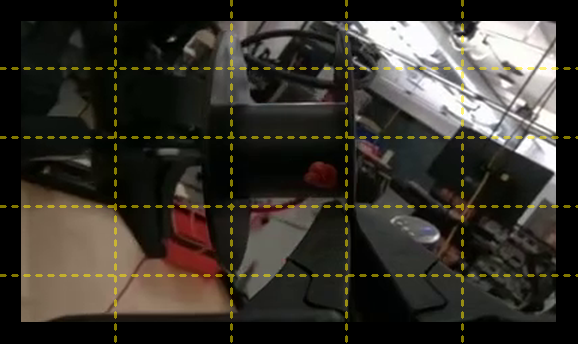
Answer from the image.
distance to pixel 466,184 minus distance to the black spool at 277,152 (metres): 2.39
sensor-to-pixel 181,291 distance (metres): 0.63
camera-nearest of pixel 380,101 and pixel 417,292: pixel 417,292
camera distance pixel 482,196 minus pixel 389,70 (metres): -2.51
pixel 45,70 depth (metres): 0.56
